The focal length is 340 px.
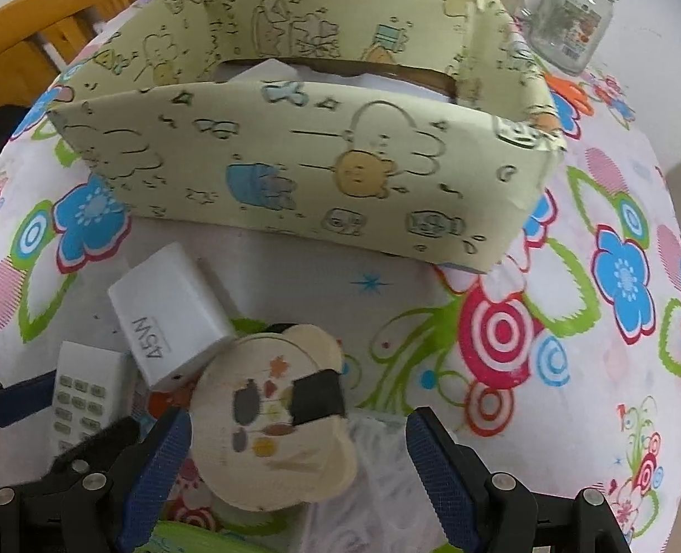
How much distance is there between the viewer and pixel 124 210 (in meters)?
0.184

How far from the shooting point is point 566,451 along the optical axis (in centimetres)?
14.2

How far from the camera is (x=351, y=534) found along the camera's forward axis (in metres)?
0.111

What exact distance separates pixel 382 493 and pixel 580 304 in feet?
0.524

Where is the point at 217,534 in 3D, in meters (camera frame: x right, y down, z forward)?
(-0.055, 0.121, 0.119)

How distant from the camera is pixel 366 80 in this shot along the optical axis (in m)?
0.217

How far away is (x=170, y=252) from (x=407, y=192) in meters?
0.109

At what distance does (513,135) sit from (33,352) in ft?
0.871

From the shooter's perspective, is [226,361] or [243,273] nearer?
[226,361]

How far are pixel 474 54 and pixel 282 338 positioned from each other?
19.1 centimetres

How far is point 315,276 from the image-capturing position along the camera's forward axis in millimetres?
171

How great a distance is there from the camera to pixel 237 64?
0.218 m

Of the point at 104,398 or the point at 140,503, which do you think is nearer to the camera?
the point at 140,503

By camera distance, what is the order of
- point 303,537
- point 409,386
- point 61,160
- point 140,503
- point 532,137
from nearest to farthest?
point 140,503 → point 532,137 → point 303,537 → point 409,386 → point 61,160

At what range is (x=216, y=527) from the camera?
123 mm

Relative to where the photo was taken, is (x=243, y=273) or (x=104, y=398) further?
(x=243, y=273)

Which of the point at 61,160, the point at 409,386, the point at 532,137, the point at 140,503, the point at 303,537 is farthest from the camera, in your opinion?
the point at 61,160

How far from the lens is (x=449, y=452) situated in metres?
0.081

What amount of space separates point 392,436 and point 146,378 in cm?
10.8

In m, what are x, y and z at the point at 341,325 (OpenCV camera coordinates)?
(0.000, 0.023, 0.163)

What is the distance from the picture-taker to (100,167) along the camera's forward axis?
127 millimetres

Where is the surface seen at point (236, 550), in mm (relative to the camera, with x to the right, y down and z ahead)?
(-44, 124, 113)
